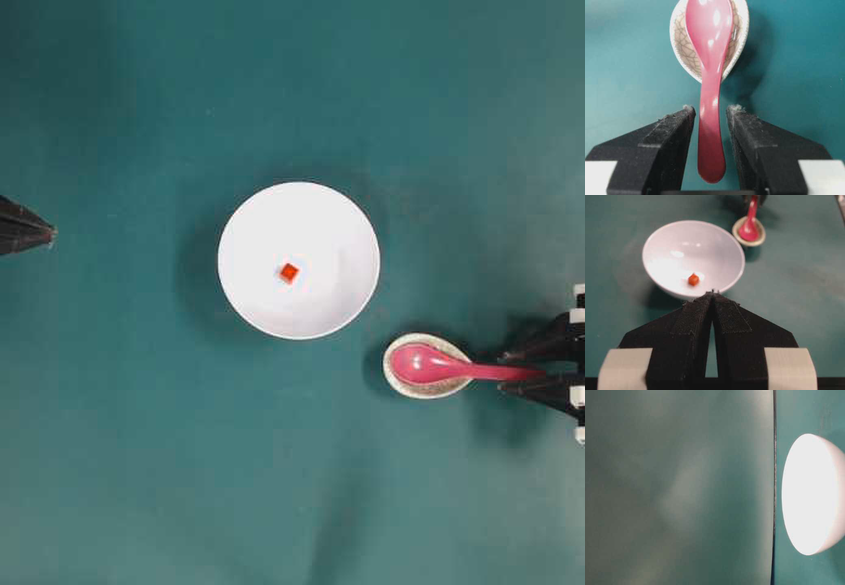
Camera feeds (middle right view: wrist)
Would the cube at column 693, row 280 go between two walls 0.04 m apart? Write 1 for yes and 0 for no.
1
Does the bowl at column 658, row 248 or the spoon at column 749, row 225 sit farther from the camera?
spoon
